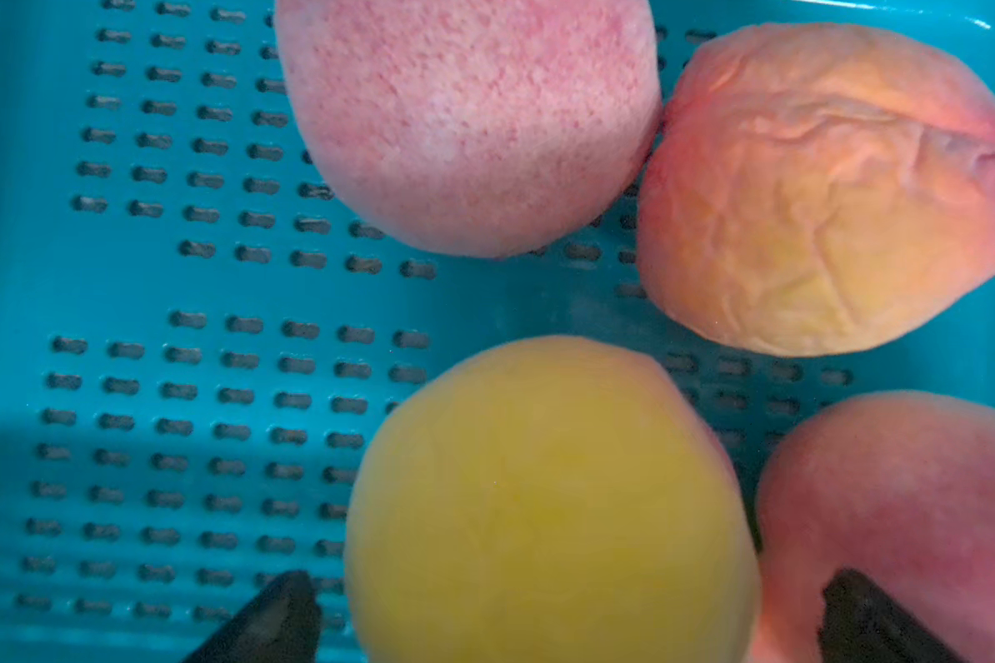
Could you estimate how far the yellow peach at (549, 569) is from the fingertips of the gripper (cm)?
2.1 cm.
